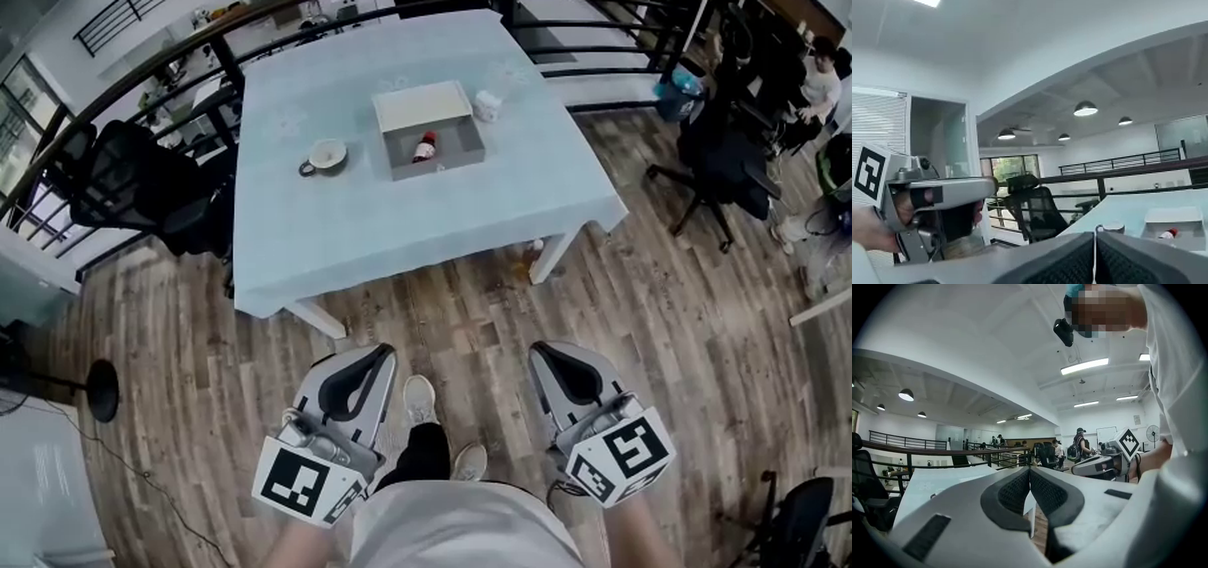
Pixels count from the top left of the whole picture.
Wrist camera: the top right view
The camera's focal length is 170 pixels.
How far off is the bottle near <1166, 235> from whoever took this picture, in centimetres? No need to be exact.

46 cm.

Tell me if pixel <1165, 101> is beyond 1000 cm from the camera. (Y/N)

N.

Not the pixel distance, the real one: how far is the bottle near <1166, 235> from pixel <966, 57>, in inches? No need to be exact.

150 in.

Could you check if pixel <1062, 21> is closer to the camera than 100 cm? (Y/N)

N.

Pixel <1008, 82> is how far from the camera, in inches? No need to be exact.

102 in.

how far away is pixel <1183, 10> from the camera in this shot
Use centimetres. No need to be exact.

91 cm.

